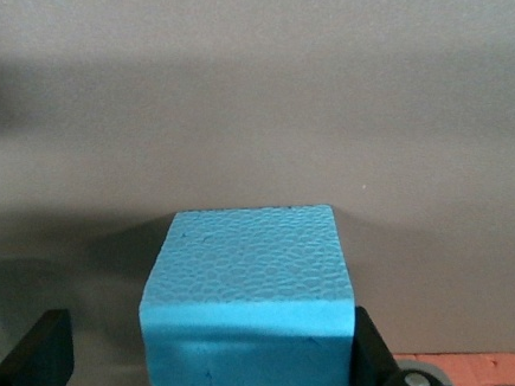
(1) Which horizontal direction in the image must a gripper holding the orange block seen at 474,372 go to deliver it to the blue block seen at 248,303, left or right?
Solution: Left
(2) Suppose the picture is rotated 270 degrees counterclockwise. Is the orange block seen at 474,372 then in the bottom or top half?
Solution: Bottom
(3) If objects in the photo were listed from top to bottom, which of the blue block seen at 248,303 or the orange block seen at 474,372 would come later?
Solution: The orange block
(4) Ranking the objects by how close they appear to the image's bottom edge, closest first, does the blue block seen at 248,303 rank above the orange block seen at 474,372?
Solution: No
